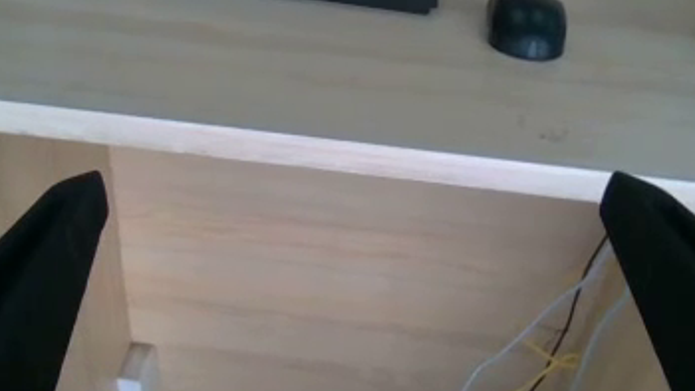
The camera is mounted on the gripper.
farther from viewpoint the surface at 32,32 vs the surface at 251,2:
The surface at 251,2.
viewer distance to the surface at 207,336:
107.4cm.
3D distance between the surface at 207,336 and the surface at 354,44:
77.6cm.
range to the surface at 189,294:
101.3cm.
